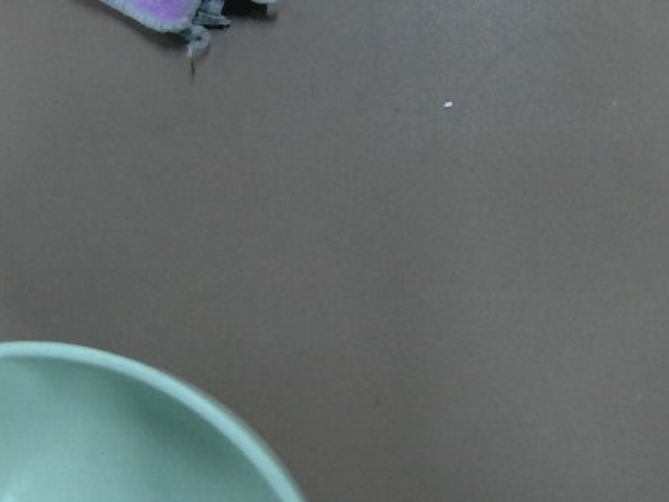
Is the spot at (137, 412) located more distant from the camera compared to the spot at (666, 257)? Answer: no
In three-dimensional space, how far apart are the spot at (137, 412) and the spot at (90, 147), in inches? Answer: ~5.5 inches
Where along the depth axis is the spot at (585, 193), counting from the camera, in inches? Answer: ~11.0 inches
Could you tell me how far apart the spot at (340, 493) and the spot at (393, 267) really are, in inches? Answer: ~3.7 inches
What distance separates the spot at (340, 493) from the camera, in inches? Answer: ~11.3 inches
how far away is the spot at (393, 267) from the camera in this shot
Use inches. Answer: ~11.3 inches
